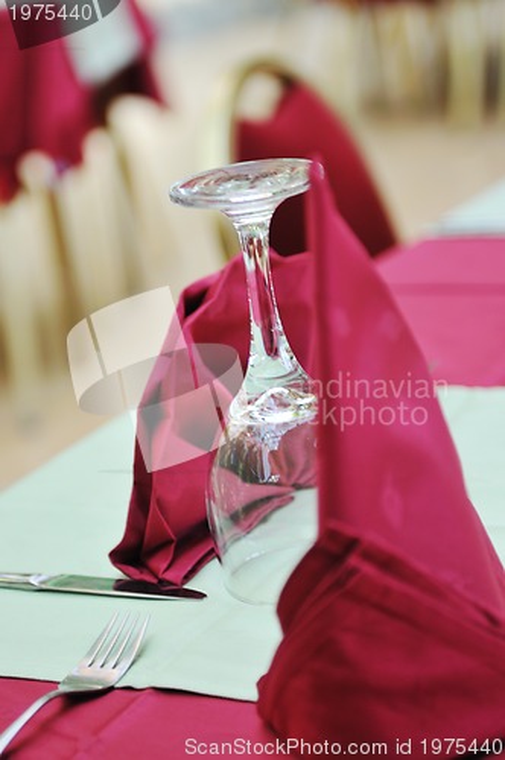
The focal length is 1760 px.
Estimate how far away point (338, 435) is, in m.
0.580
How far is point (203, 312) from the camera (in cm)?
78.0
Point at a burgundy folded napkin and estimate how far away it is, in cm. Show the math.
Pixel: (189, 430)
Edge pixels: (134, 576), (274, 254)
Size in the image = sqrt((274 - 134)^2 + (576 - 254)^2) = 351 px
Actual size ≈ 15.2 cm
Depth = focal length * actual size / size in the image = 1760 * 15.2 / 351 = 76.2 cm
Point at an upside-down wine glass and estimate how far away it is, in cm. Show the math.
Pixel: (262, 402)
Edge pixels: (250, 161), (268, 602)
Size in the image = sqrt((268 - 250)^2 + (602 - 161)^2) = 441 px
Actual size ≈ 17.2 cm
Depth = focal length * actual size / size in the image = 1760 * 17.2 / 441 = 68.6 cm
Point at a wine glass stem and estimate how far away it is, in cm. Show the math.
Pixel: (263, 303)
Edge pixels: (250, 224), (277, 377)
Size in the image = sqrt((277 - 250)^2 + (377 - 224)^2) = 155 px
Actual size ≈ 5.9 cm
Depth = focal length * actual size / size in the image = 1760 * 5.9 / 155 = 67.0 cm
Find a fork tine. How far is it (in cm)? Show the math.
Pixel: (110, 642)
Edge pixels: (98, 666), (127, 613)
Size in the image = sqrt((127 - 98)^2 + (666 - 613)^2) = 60 px
Actual size ≈ 2.4 cm
Depth = focal length * actual size / size in the image = 1760 * 2.4 / 60 = 70.4 cm
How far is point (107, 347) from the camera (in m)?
0.739
